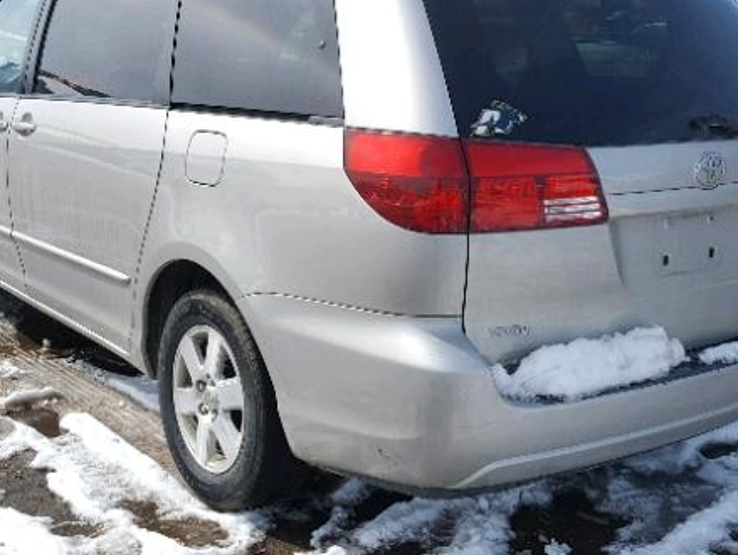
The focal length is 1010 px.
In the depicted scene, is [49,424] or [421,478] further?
[49,424]

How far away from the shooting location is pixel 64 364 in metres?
4.56

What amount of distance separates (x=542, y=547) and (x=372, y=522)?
1.71 ft

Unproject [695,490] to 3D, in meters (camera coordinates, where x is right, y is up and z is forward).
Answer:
(1.09, -0.71, 3.42)

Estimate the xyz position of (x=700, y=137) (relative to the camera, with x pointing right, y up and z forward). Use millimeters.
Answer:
(909, 386, 2759)

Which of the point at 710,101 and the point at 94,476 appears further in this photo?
the point at 94,476

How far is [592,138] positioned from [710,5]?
897 mm

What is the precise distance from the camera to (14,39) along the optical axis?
4412mm

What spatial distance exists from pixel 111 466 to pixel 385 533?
1042 millimetres

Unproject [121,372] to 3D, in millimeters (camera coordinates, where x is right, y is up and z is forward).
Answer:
(-1085, -416, 4442)

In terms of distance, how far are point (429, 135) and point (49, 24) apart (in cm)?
232

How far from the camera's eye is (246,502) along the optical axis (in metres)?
3.09

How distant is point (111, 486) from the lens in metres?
3.38

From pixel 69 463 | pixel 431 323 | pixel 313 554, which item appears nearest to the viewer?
pixel 431 323

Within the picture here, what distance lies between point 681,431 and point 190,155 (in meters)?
1.64

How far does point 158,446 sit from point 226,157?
1.28 m

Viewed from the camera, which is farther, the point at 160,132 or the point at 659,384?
the point at 160,132

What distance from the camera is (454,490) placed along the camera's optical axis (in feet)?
8.37

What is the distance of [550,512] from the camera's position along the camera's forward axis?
3266 millimetres

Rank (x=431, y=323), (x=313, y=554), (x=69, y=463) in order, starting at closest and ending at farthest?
(x=431, y=323) < (x=313, y=554) < (x=69, y=463)

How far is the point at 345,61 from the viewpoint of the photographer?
8.73 feet

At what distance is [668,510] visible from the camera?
3.28 meters

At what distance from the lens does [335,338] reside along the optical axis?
102 inches
